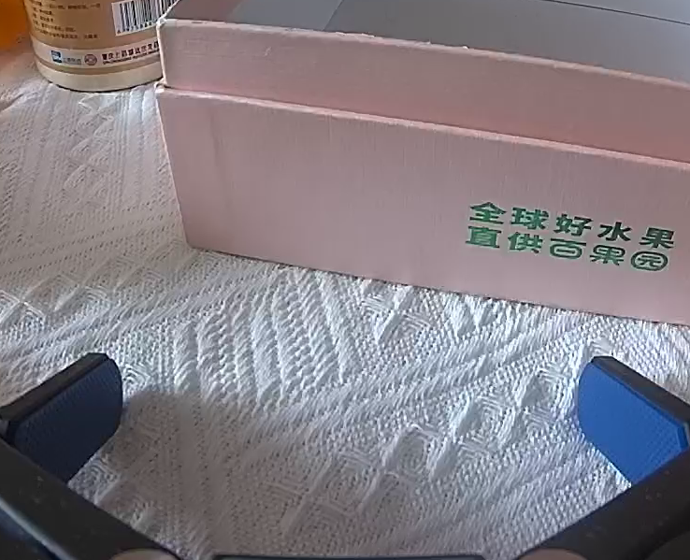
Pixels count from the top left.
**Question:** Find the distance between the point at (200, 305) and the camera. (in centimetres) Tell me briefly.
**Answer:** The camera is separated from the point at (200, 305) by 17.4 centimetres.

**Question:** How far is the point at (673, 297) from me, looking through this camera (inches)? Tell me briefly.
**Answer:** Seen from the camera, the point at (673, 297) lies at a depth of 6.2 inches.

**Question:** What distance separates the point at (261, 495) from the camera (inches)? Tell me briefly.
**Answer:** The point at (261, 495) appears at a camera distance of 5.4 inches.

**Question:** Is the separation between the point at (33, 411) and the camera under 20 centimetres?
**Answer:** Yes.

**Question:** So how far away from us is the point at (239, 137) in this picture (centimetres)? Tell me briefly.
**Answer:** The point at (239, 137) has a depth from the camera of 15.6 centimetres.

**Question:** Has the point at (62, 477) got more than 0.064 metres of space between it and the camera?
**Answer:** Yes.

